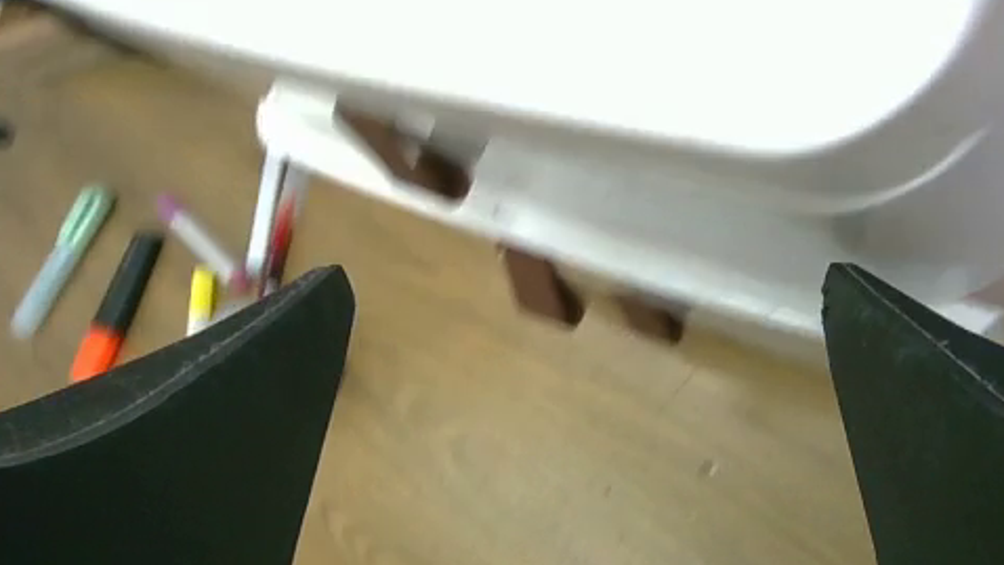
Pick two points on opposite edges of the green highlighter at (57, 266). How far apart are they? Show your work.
Real size ≈ 13.6 cm
Edge pixels: (18, 337), (103, 187)
Size in the image = sqrt((103 - 18)^2 + (337 - 187)^2) = 172 px
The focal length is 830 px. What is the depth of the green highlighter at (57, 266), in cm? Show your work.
Depth = focal length * real size / size in the image = 830 * 13.6 / 172 = 65.6 cm
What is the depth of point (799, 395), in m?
0.34
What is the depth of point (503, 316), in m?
0.42
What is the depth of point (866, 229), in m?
0.15
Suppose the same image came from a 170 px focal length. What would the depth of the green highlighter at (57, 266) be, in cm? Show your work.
Depth = focal length * real size / size in the image = 170 * 13.6 / 172 = 13.4 cm
